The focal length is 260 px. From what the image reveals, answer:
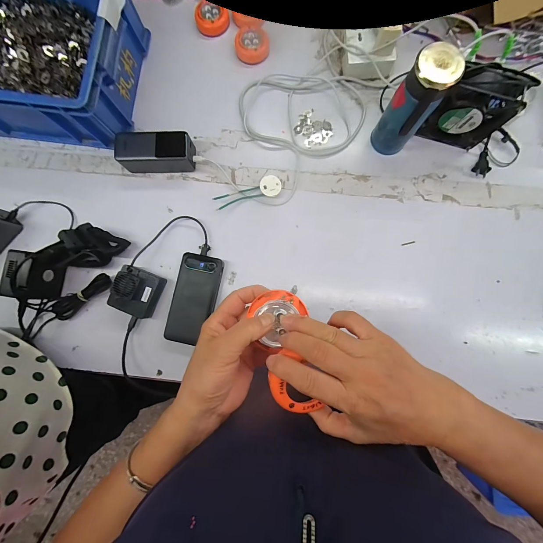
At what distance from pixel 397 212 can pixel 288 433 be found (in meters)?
0.420

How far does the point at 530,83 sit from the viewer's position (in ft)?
1.234

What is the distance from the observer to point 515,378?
0.458 metres

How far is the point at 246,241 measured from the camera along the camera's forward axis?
48.6cm

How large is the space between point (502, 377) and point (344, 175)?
0.457m

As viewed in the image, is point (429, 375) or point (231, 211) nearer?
point (429, 375)

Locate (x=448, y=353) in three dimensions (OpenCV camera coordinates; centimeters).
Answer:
(30.9, 14.3, 45.8)

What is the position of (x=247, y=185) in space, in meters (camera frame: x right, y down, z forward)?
(-0.047, -0.164, 0.501)

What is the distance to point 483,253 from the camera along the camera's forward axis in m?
0.476

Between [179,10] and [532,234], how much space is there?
32.47 inches

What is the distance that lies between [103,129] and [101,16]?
162 mm

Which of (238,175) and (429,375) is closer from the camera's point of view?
(429,375)

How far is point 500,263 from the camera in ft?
1.540

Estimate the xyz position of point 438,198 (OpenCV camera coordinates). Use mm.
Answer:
(313, -136, 490)

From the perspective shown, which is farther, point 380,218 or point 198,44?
point 198,44

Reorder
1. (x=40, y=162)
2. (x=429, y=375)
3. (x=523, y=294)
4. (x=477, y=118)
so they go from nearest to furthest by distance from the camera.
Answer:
(x=429, y=375) < (x=477, y=118) < (x=523, y=294) < (x=40, y=162)

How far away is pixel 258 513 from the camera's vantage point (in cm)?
17.6

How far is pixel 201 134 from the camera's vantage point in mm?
517

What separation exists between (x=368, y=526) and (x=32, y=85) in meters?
0.731

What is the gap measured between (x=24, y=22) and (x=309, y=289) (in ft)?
2.274

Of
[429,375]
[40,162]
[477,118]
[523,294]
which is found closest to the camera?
[429,375]

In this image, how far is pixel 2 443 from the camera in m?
0.332

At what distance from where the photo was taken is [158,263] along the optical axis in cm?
48.8
